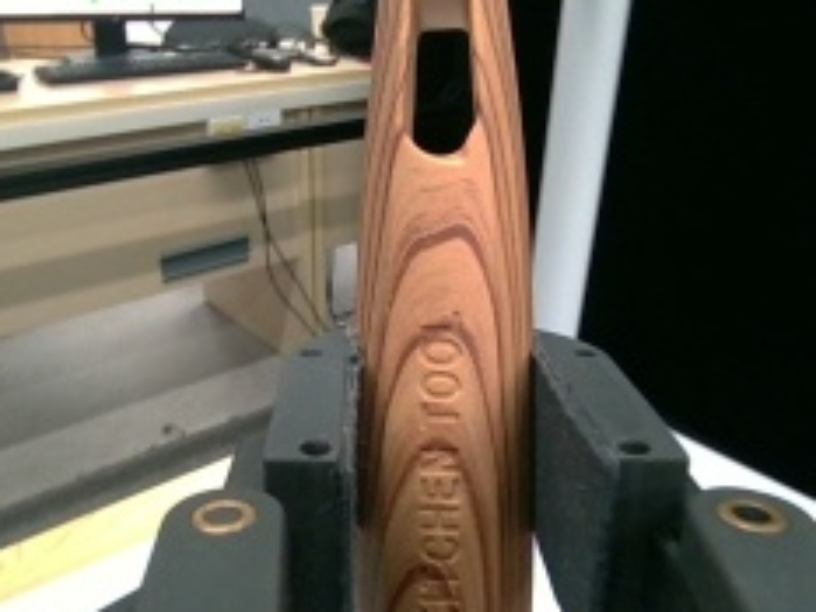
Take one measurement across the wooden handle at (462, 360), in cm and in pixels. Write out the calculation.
Actual size ≈ 2.0 cm
Edges: (365, 360), (527, 360)
Apparent size = 527 - 365 = 162 px
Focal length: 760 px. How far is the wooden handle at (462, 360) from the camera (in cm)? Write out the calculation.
Depth = focal length * actual size / apparent size = 760 * 2.0 / 162 = 9.4 cm
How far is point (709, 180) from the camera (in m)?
1.080
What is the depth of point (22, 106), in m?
1.337
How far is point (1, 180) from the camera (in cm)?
103.9
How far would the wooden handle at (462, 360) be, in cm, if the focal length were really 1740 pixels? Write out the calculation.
Depth = focal length * actual size / apparent size = 1740 * 2.0 / 162 = 21.5 cm
